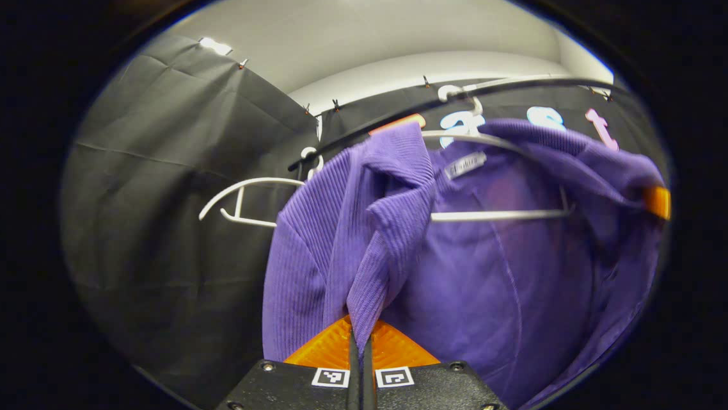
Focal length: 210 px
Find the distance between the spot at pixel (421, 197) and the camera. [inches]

5.2 in

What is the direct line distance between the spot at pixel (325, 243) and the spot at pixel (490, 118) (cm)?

87.1 cm

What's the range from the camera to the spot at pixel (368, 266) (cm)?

11.9 cm

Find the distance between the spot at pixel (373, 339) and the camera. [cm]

9.2 cm

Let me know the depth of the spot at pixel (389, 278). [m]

0.118 m

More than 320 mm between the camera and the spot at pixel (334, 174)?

no

